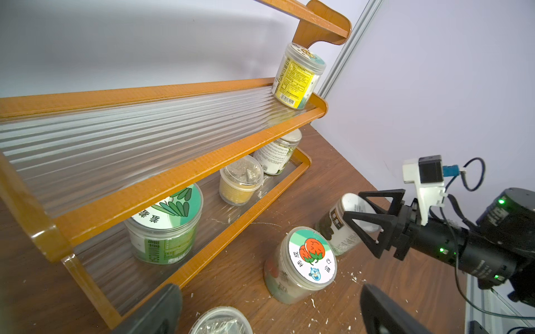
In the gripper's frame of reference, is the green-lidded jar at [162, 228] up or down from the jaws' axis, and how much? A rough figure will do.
5 cm down

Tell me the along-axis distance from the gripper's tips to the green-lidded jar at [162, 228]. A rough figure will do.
9 cm

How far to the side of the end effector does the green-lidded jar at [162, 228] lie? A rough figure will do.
11 cm left

